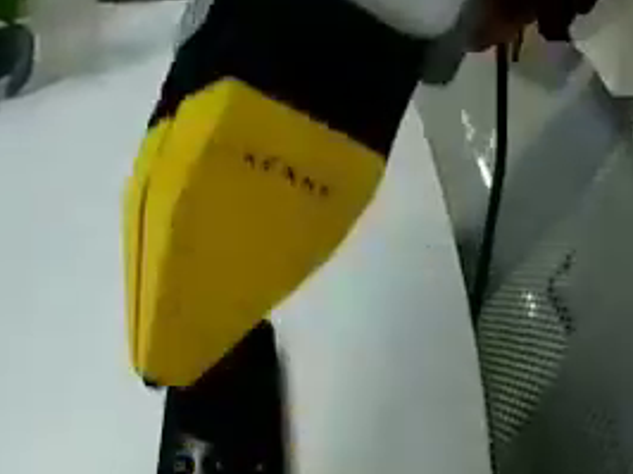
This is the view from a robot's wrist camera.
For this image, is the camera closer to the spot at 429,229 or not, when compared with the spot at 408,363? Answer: No
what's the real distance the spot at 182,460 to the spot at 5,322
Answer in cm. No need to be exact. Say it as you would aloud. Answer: Thirteen centimetres
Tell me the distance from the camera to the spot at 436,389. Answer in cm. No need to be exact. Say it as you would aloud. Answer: Eighteen centimetres
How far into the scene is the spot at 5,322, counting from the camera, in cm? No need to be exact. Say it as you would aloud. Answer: Nineteen centimetres
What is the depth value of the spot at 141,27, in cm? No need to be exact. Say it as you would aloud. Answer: Eighty-seven centimetres
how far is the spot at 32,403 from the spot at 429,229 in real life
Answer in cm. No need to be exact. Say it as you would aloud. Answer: Twenty-two centimetres
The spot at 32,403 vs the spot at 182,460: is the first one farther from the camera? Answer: Yes
